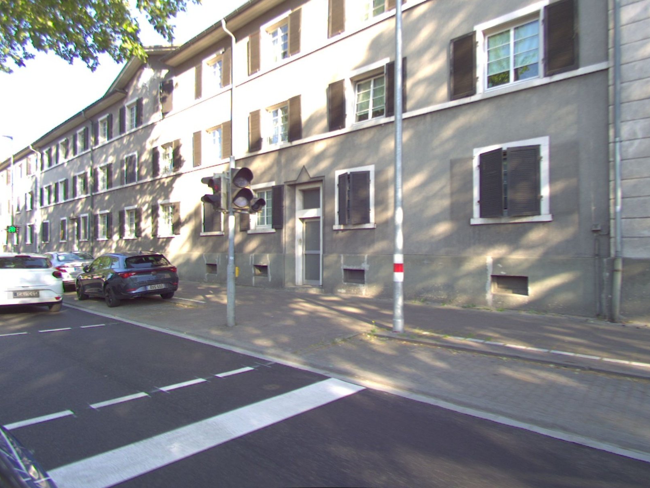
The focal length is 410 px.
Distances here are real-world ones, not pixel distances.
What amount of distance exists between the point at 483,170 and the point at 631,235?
10.1 ft

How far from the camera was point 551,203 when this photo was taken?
8251 millimetres

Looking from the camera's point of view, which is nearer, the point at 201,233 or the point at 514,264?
the point at 514,264

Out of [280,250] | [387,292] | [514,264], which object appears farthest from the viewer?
[280,250]

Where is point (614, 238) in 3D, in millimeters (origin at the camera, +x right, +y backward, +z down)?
(5424, -7517, -95)

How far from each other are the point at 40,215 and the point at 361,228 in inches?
1287

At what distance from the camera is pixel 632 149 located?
7243 millimetres

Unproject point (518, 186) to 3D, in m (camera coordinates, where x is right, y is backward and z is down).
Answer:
(4.11, -8.51, -1.18)

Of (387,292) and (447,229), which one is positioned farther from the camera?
(387,292)

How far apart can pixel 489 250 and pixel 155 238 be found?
1618 centimetres

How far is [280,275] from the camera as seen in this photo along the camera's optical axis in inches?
539

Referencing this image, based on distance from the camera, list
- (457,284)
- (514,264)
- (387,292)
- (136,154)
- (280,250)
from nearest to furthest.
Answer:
(514,264) < (457,284) < (387,292) < (280,250) < (136,154)

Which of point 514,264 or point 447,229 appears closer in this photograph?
point 514,264

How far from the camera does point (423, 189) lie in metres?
10.3

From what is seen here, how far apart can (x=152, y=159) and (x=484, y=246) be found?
1668 cm

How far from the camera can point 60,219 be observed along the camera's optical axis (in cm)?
2982

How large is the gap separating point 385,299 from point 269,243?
505 centimetres

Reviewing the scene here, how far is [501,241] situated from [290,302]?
18.0 feet

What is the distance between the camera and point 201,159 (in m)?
17.1

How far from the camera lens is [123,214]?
73.5 feet

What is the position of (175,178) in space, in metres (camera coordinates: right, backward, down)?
(-6.84, -18.65, -2.91)

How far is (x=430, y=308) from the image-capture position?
927cm

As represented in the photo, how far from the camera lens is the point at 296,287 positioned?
13.4m
